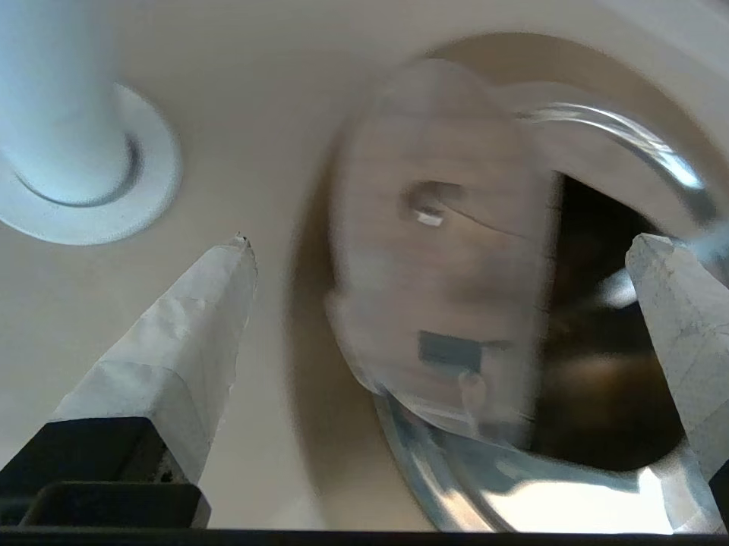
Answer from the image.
Of point 602,266 and point 327,193, the one in front from the camera's view is point 327,193.
Of point 557,48 and point 137,64, the one in front from the camera's view is point 137,64.
Of point 137,300 and point 538,89, the one in front from the camera's view is point 137,300.
Measured from the camera, point 591,218 is 0.240m away.
Measured point to point, point 137,300 and point 591,218 are 0.206m apart.
